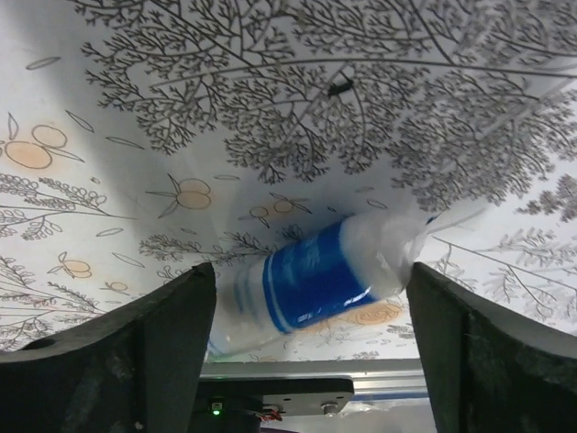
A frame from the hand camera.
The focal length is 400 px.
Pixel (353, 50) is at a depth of 95 millimeters.
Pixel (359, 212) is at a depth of 143 millimeters.
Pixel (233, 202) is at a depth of 137 millimeters.
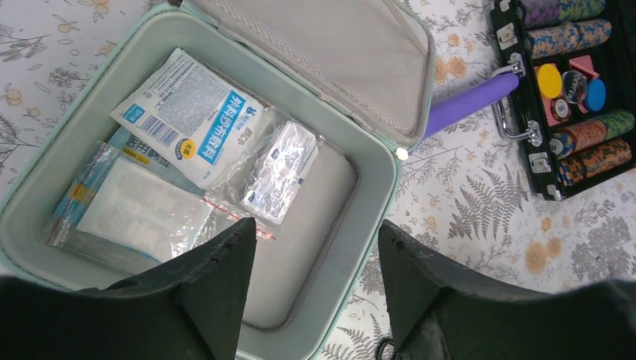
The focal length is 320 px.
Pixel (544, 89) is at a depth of 458 millimeters.
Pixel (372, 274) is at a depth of 381 millimeters.
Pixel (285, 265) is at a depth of 339 millimeters.
